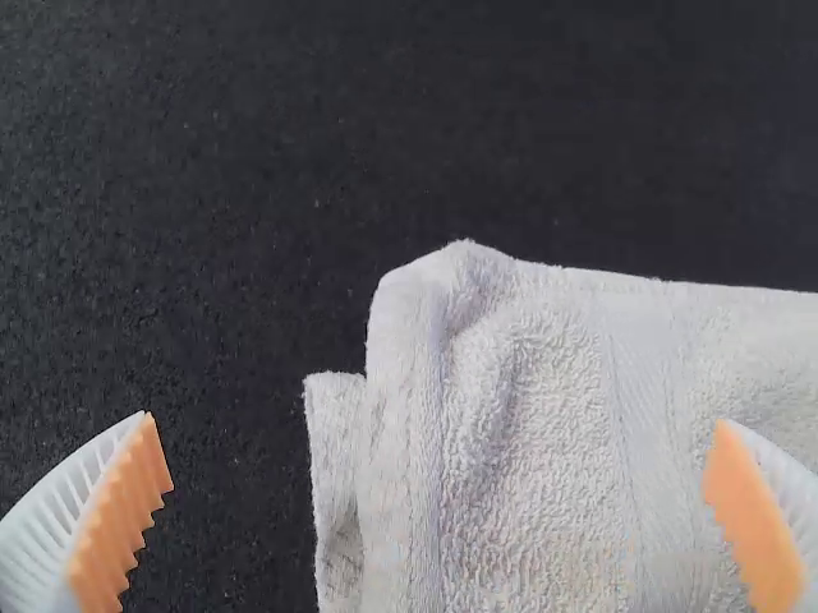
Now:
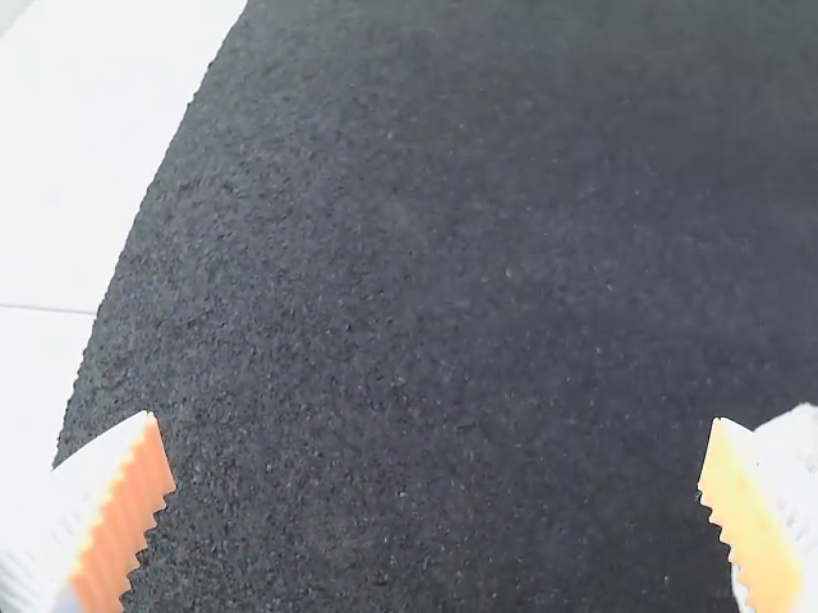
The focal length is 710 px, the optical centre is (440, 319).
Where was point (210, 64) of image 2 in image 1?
out of view
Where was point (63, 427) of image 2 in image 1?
out of view
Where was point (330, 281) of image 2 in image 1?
[26, 153]
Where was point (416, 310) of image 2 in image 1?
[106, 174]
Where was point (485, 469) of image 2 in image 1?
[168, 367]
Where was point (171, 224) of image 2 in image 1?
out of view
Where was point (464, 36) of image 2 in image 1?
out of view
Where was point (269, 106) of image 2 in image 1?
out of view
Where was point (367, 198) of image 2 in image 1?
[78, 51]
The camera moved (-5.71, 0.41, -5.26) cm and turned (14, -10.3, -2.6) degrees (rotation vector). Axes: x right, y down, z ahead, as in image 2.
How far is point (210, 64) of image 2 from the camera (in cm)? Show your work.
Match in image 1: out of view, so can't triangulate
Estimated depth ≈ 36.1 cm
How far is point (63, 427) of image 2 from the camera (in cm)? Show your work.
Match in image 1: out of view, so can't triangulate
Estimated depth ≈ 23.4 cm
